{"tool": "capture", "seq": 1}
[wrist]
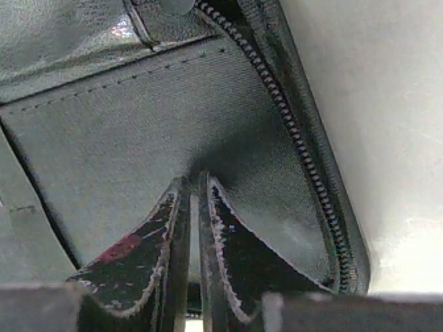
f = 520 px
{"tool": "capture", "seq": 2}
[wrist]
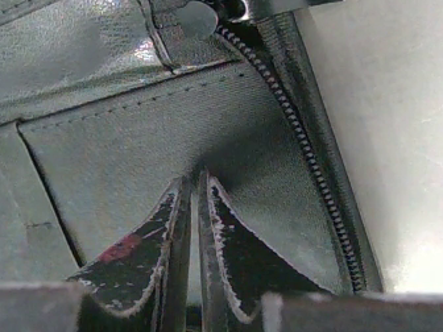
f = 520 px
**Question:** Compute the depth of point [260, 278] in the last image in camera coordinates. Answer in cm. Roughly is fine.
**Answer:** About 8 centimetres.

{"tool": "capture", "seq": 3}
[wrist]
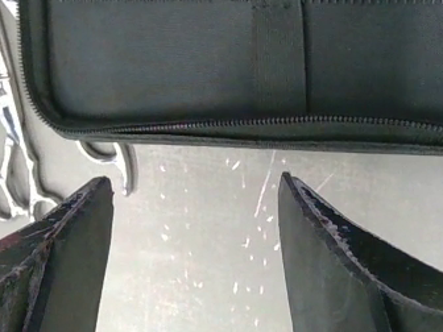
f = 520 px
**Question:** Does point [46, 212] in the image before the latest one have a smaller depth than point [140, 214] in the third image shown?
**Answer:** Yes.

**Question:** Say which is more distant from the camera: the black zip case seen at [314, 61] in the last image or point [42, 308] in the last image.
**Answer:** The black zip case seen at [314, 61] in the last image.

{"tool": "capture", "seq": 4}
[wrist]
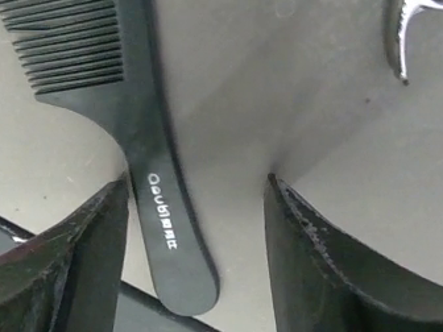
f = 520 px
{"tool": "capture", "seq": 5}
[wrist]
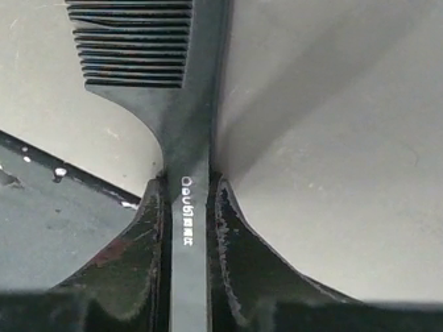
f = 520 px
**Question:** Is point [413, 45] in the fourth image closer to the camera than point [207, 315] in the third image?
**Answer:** Yes.

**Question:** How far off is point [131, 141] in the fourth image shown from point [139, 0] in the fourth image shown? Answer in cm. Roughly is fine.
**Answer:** About 4 centimetres.

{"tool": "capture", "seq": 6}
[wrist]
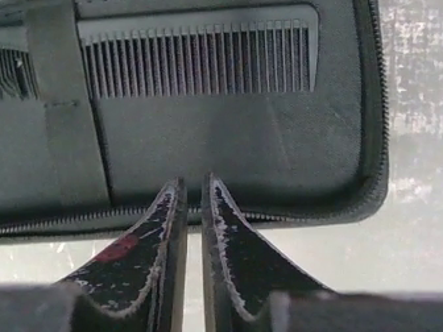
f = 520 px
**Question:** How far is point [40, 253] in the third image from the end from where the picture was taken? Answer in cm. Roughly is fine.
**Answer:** About 9 centimetres.

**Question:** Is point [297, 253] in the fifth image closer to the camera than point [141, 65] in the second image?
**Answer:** No.

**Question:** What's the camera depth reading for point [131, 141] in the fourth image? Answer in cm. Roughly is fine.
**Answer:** About 14 centimetres.

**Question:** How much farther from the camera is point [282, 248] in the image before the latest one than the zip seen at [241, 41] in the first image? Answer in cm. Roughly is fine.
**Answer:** 6 centimetres.

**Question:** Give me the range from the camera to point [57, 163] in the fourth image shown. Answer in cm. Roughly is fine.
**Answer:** About 14 centimetres.

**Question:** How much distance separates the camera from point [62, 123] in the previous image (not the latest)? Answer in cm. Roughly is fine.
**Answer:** About 13 centimetres.

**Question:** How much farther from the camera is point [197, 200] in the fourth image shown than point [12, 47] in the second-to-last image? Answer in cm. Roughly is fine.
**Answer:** 4 centimetres.

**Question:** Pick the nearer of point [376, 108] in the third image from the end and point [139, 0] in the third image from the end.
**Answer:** Point [139, 0] in the third image from the end.

